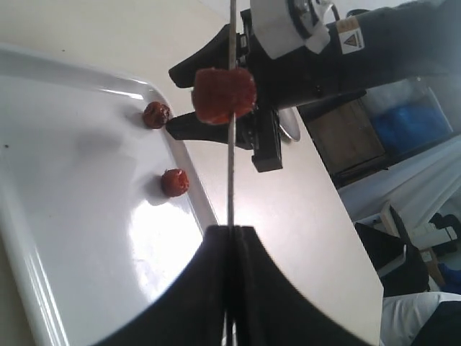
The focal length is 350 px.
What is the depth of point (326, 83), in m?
0.247
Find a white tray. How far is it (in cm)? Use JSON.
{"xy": [96, 243], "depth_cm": 22.8}
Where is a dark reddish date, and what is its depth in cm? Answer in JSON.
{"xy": [223, 93], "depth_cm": 11.6}
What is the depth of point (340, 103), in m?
2.341
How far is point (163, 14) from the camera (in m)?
0.485
